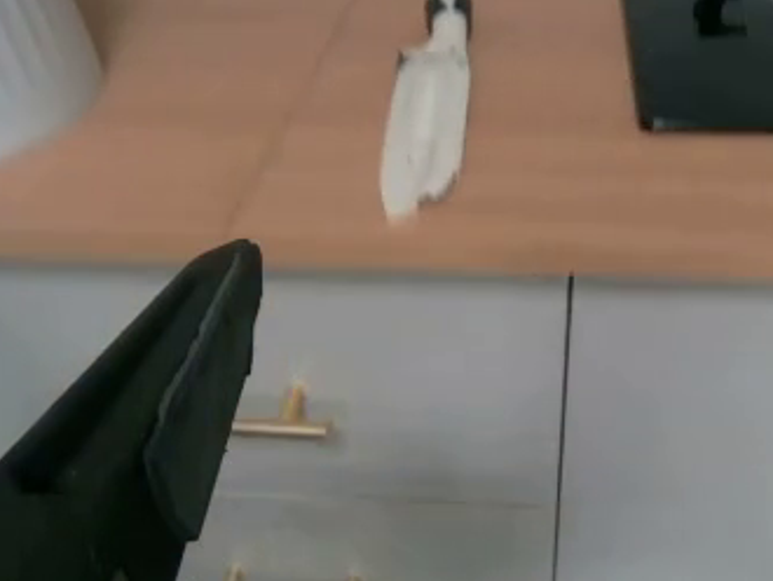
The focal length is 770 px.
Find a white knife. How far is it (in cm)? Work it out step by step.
Position in the image: (434, 78)
Endpoints: (395, 92), (467, 101)
Size in the image = sqrt((467 - 395)**2 + (101 - 92)**2) = 73 px
True size ~ 3.7 cm
Depth = focal length * true size / size in the image = 770 * 3.7 / 73 = 39.0 cm
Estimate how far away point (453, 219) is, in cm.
34.1
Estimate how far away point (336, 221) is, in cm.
33.9
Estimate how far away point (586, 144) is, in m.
0.38
